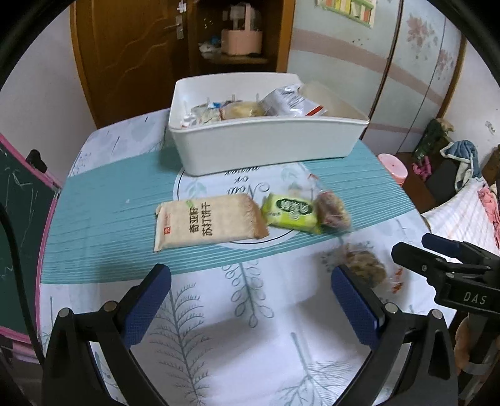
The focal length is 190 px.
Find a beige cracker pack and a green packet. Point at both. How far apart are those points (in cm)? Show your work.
Beige cracker pack: pixel (209, 223), depth ≈ 21.2 cm
Green packet: pixel (291, 212), depth ≈ 22.2 cm
Gap across the image ≈ 9.4 cm
Depth gap = 22.2 - 21.2 = 1.0 cm
Total distance = √(gap across the image² + depth gap²) = √(9.4² + 1.0²) = 9.5 cm
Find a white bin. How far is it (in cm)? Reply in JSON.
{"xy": [266, 145], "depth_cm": 25.4}
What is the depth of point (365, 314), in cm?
6.4
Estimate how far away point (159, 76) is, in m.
1.033
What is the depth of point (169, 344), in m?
0.145
